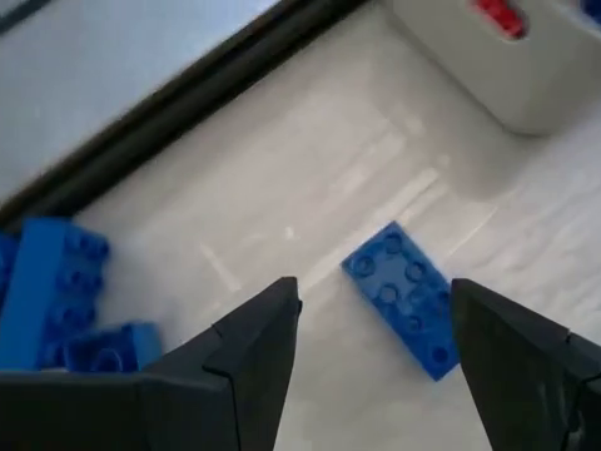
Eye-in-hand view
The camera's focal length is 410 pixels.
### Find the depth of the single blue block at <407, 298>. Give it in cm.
17.3 cm.

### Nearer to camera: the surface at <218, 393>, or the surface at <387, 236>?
Closer: the surface at <218, 393>

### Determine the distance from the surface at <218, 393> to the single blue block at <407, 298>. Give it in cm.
It's about 13.1 cm.

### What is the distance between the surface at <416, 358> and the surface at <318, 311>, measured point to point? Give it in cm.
Close to 5.0 cm.

